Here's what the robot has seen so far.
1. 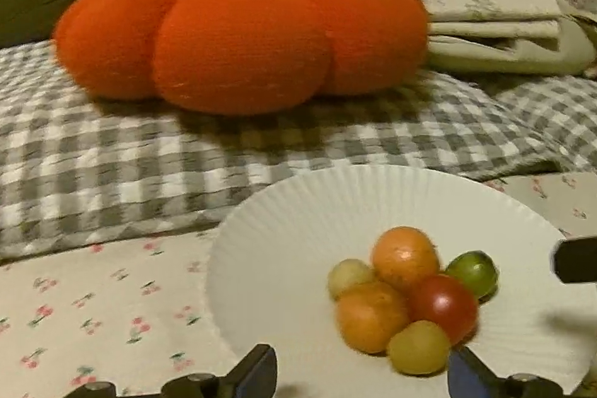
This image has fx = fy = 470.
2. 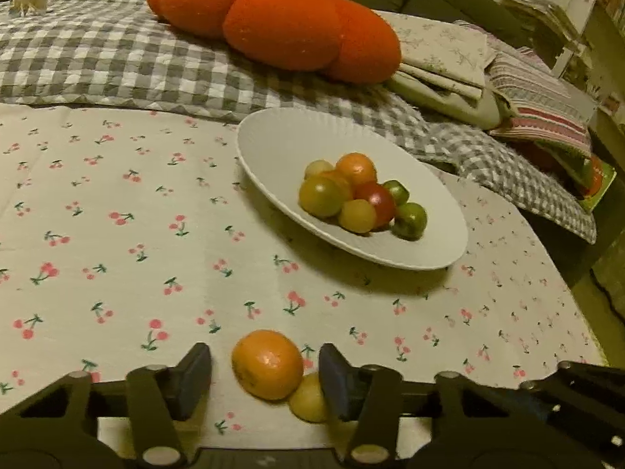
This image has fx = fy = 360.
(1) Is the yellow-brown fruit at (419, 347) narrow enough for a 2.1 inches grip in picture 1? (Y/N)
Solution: Y
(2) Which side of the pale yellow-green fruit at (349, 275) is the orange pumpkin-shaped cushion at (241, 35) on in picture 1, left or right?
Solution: left
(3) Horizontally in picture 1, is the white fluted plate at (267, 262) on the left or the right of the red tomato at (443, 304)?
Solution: left
